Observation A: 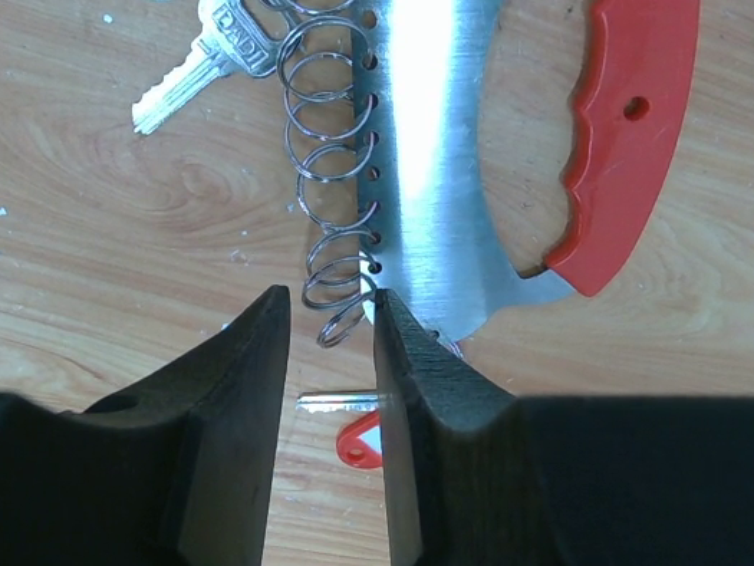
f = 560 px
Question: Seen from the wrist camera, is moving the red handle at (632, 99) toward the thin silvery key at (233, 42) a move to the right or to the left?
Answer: Left

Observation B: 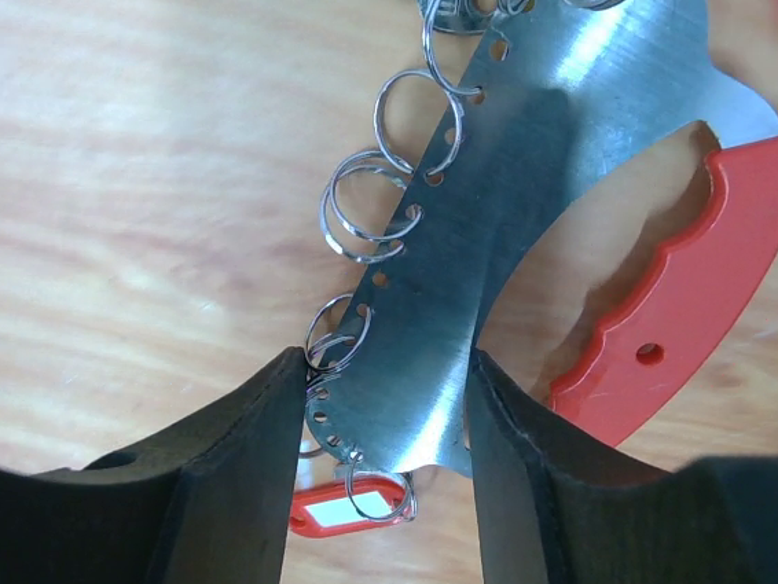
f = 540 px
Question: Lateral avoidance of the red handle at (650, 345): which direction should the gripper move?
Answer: Left

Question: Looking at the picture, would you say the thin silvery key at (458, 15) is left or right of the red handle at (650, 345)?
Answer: Left

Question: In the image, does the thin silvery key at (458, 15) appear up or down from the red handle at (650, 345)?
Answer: Up

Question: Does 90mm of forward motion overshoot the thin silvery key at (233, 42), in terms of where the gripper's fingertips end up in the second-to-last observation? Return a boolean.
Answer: True

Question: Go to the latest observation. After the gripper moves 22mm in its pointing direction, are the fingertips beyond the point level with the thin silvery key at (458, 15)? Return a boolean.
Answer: False

